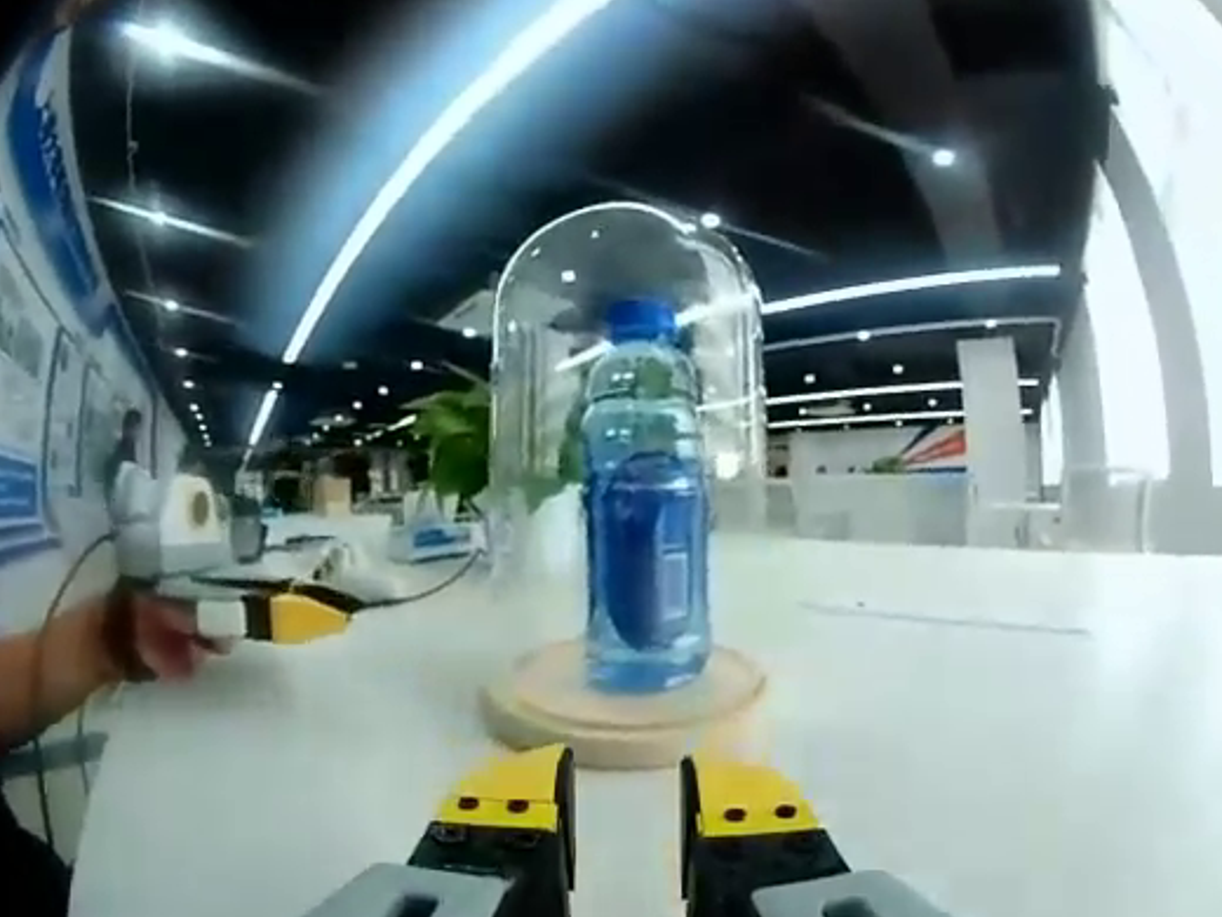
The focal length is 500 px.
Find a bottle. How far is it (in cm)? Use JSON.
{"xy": [640, 429], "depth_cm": 23.7}
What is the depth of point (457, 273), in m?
3.45
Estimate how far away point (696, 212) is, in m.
2.94
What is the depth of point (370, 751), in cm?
19.3
